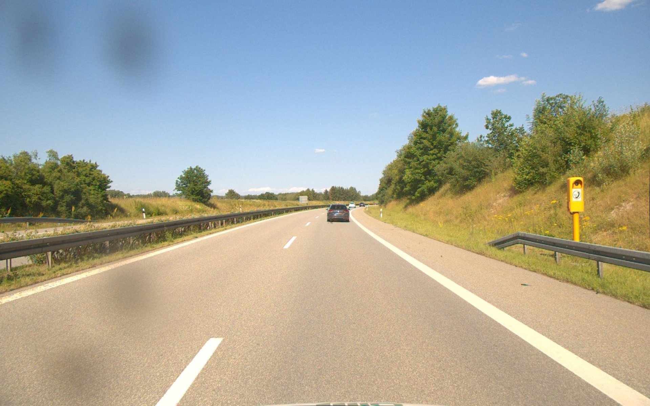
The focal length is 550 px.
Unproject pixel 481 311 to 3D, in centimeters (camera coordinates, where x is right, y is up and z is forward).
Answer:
(214, -151, 774)

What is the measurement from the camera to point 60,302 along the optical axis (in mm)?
8244

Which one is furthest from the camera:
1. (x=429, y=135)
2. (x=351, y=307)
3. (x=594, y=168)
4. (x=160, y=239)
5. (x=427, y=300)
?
(x=429, y=135)

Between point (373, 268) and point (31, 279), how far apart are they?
714 centimetres

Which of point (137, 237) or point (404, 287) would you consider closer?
point (404, 287)

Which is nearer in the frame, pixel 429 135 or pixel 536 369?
pixel 536 369

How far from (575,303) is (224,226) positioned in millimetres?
24733

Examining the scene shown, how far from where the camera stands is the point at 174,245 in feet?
61.5

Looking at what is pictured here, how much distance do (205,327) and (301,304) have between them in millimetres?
1904

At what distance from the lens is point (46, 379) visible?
4.75 meters

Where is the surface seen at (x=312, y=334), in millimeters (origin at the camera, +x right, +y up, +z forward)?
(-206, -1502, 6386)

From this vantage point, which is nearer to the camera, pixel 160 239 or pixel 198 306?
pixel 198 306

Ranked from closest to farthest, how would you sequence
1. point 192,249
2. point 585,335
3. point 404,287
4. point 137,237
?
point 585,335 < point 404,287 < point 192,249 < point 137,237

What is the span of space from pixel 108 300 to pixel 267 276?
346cm

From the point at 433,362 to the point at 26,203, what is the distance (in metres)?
44.4

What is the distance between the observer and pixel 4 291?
359 inches

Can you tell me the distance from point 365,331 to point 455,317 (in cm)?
160

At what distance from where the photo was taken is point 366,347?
19.3 feet

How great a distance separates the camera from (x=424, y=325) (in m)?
6.90

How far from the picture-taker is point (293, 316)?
7381mm

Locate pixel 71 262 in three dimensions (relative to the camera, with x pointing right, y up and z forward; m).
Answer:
(-6.39, -1.47, 13.52)

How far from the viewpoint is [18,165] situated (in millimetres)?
43692

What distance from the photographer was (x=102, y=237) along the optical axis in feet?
47.4
